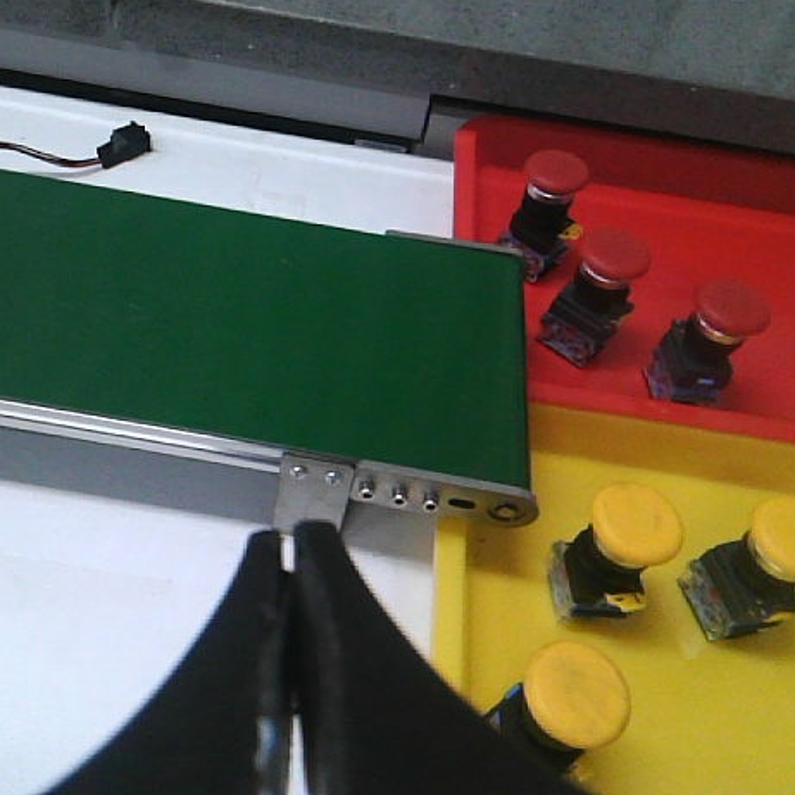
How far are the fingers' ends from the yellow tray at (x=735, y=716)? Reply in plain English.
Measured from the fingertips, the yellow tray is 0.354 metres away.
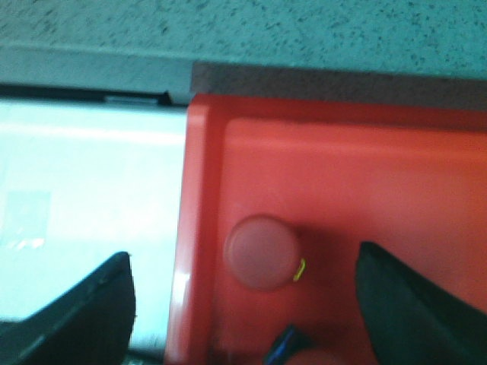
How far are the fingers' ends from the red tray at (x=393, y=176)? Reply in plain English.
Measured from the fingertips, the red tray is 0.189 metres away.
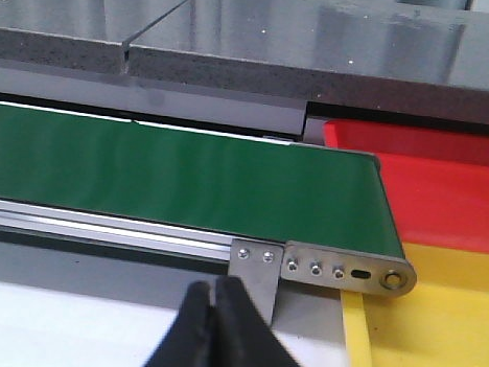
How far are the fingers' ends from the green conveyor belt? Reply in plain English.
Measured from the fingertips, the green conveyor belt is 0.282 metres away.
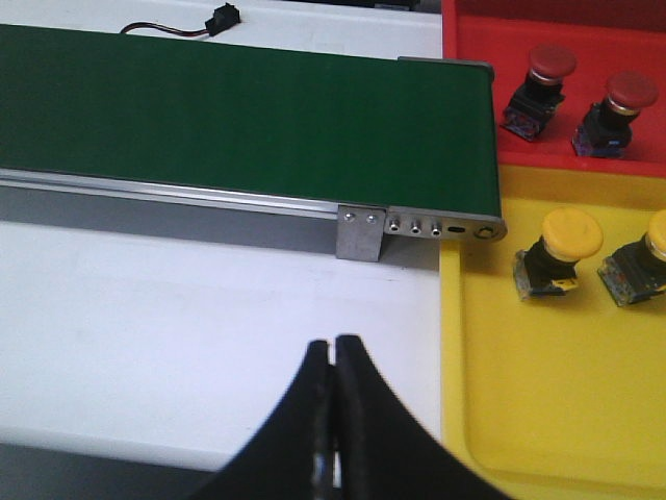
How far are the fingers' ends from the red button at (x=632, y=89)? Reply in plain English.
Measured from the fingertips, the red button at (x=632, y=89) is 0.386 metres away.
